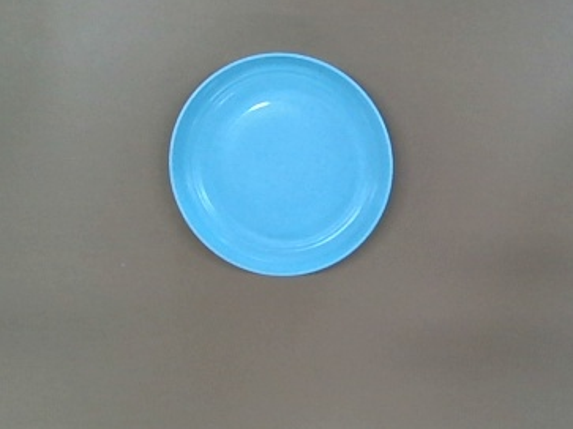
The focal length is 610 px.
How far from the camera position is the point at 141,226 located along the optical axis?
0.593 metres

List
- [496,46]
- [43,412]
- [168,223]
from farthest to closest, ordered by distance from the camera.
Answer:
1. [43,412]
2. [168,223]
3. [496,46]

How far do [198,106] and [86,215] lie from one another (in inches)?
6.00

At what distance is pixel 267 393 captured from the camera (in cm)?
61.3

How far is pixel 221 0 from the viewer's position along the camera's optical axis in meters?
0.550

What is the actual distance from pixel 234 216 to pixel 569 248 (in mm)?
320

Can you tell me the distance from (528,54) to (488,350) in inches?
11.20

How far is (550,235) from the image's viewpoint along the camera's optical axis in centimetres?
56.1

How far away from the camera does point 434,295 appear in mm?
581

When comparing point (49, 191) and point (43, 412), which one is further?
point (43, 412)

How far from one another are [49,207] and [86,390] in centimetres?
18.8

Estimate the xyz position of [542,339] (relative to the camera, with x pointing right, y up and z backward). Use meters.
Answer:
(0.254, -0.125, -0.580)

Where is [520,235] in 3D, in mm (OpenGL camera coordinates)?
(223, -20, -563)

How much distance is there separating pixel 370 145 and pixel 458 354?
225 millimetres

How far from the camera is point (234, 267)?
0.592m

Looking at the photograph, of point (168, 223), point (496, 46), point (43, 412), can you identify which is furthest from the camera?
point (43, 412)

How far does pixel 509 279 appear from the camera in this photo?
572 millimetres

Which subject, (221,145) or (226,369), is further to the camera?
(226,369)

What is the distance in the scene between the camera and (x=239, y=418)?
0.621m

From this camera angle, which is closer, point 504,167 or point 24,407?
point 504,167

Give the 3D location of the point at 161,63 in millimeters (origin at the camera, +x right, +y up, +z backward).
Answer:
(-109, 134, -564)

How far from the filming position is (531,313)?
57.6cm

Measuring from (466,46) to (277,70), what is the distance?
0.170m
